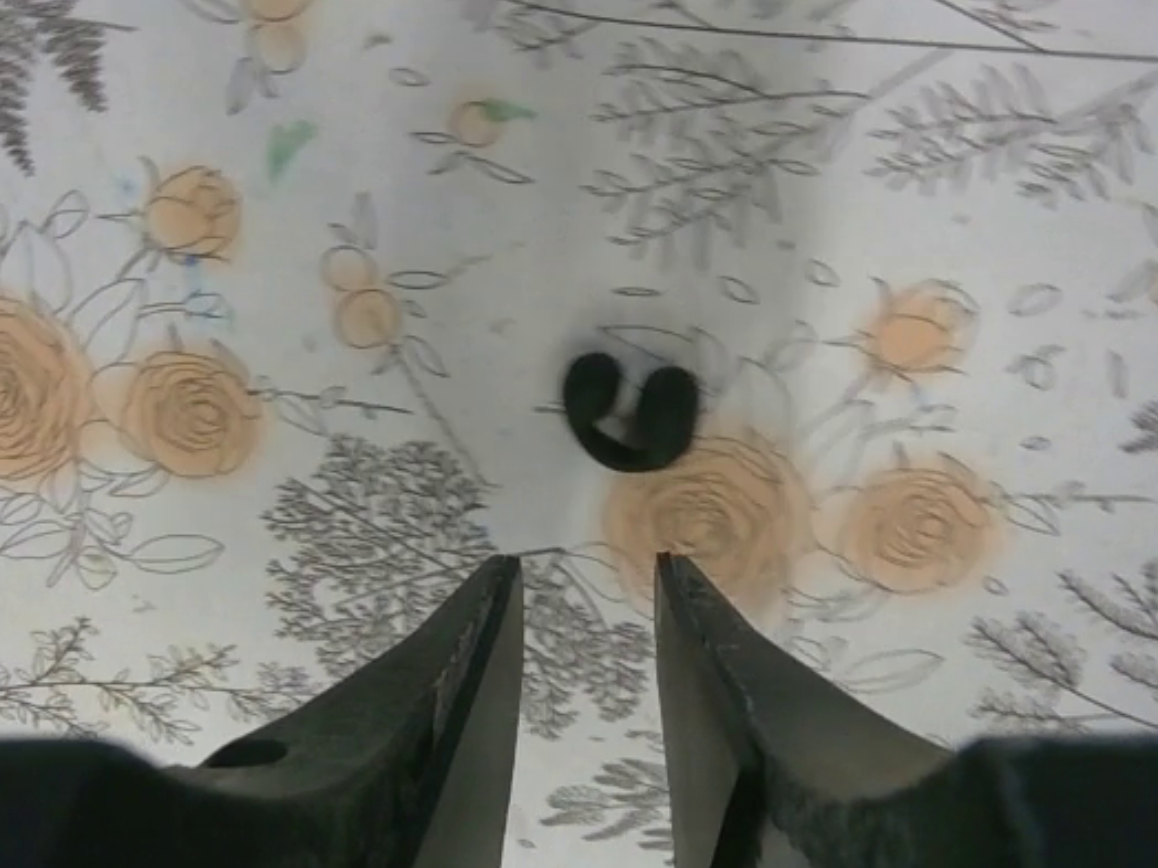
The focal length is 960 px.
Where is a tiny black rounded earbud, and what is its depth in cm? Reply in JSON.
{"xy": [664, 418], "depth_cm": 18.5}
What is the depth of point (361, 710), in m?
0.086
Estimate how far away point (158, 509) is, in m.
0.199
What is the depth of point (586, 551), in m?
0.195
